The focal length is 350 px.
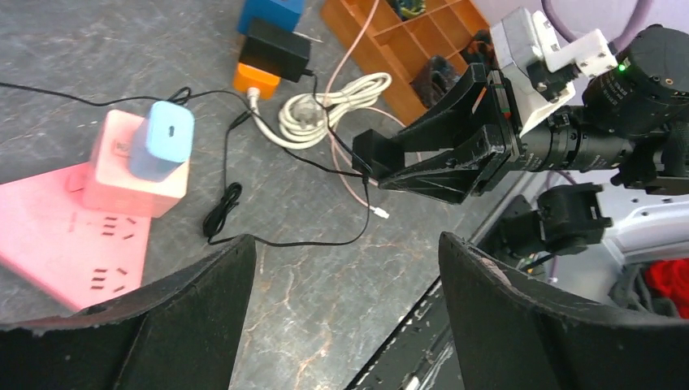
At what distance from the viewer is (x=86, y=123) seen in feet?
1.071

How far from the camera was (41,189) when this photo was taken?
257mm

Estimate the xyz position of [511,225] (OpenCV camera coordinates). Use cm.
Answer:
(24.8, 4.5, 53.8)

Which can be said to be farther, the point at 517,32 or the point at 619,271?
the point at 619,271

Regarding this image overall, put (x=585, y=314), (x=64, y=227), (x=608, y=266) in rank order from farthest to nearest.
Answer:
(x=608, y=266)
(x=64, y=227)
(x=585, y=314)

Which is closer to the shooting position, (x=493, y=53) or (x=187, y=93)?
(x=187, y=93)

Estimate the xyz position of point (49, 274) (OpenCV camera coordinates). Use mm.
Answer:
(-213, 55, 246)

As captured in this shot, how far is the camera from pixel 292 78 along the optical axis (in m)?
0.418

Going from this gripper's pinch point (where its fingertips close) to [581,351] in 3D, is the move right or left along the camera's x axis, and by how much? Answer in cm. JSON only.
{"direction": "right", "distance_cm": 4.0}

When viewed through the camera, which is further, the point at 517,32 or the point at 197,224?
the point at 197,224

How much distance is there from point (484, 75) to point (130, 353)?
282mm

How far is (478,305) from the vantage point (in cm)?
10.2

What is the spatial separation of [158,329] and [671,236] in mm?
889

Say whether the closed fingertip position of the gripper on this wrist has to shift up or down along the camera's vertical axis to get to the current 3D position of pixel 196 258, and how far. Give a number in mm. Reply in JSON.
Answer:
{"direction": "down", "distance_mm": 41}

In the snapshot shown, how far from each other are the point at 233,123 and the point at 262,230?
12.9 cm

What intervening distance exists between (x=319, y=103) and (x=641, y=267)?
0.731 m

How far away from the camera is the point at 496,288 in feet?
0.292

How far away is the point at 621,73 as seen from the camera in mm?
233

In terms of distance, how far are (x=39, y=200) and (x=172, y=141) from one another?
0.392ft

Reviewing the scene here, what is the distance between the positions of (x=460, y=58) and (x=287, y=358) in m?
0.538

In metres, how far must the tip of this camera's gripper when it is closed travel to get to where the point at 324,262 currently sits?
0.257

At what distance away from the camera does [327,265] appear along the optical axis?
0.400m

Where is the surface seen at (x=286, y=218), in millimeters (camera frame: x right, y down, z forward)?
(-71, 25, 394)

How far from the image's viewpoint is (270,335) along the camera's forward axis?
34.4 cm

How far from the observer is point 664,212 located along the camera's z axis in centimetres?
41.4

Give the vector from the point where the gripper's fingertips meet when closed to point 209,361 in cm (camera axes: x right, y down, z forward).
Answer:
(-3.8, 2.8, -5.1)

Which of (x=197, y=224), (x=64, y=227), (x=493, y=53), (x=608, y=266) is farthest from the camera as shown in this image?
(x=608, y=266)
